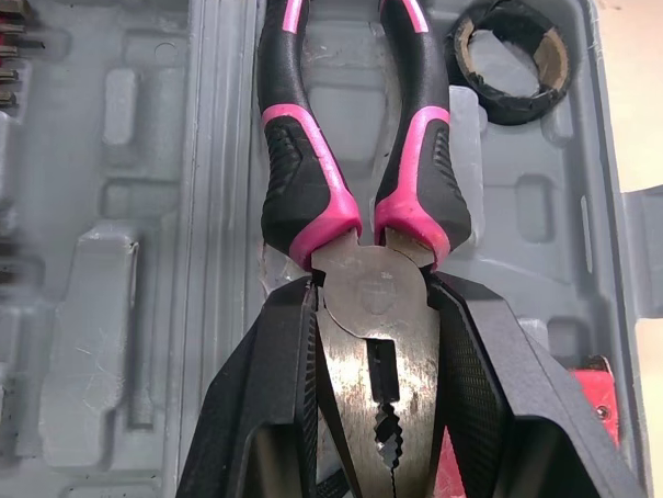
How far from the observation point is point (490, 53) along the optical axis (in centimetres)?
15.3

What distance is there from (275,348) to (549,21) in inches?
6.08

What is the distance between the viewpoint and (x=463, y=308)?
0.074 m

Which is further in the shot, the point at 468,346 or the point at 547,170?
the point at 547,170

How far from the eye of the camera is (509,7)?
150 millimetres

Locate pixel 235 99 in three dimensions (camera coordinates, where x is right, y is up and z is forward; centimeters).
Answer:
(-3.1, 4.8, 13.8)

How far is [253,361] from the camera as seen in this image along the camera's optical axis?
0.065 m

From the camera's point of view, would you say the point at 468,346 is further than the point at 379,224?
No

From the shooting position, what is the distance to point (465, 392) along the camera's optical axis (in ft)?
0.228

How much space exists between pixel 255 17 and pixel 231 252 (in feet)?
0.252

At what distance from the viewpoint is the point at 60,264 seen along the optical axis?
0.131 meters

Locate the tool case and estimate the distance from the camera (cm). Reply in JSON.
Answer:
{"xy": [118, 260], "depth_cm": 12.4}

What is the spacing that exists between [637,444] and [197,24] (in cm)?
18.3

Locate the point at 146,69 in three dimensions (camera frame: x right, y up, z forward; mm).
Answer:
(-61, 59, 141)

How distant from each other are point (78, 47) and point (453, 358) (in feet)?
0.495

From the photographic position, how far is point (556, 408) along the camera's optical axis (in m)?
0.057

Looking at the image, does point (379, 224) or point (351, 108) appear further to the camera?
point (351, 108)

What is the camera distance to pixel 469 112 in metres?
0.142
